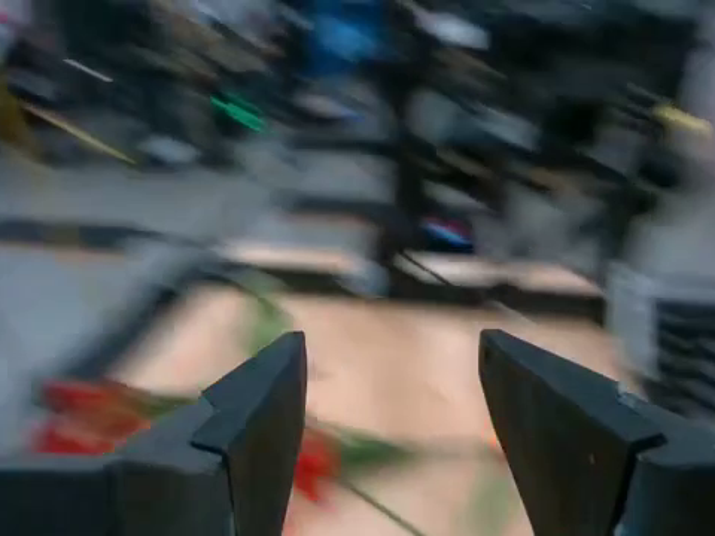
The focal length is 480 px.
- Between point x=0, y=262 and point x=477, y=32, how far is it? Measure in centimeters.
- I'd say 348.1 cm.
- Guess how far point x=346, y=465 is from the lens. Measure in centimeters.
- Its depth is about 54.5 cm.
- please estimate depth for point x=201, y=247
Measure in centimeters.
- Roughly 305.9 cm from the viewpoint.
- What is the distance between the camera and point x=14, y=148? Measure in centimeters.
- Estimated at 467.6 cm.
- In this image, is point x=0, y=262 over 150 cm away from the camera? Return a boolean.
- True
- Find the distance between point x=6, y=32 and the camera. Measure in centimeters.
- I'd estimate 424.5 cm.
